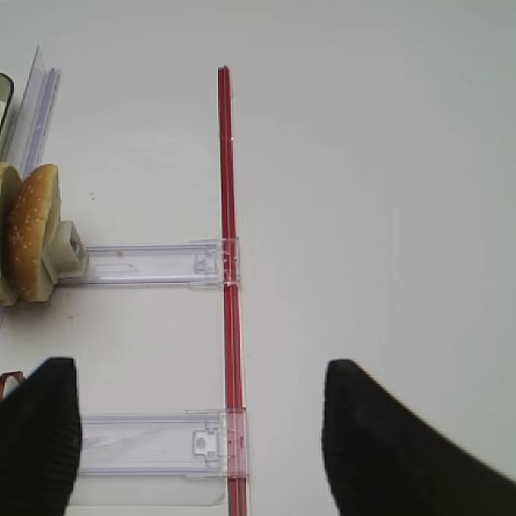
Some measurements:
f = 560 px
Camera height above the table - 33.8 cm
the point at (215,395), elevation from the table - 0.0 cm
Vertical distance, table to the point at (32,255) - 6.8 cm
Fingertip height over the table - 22.2 cm
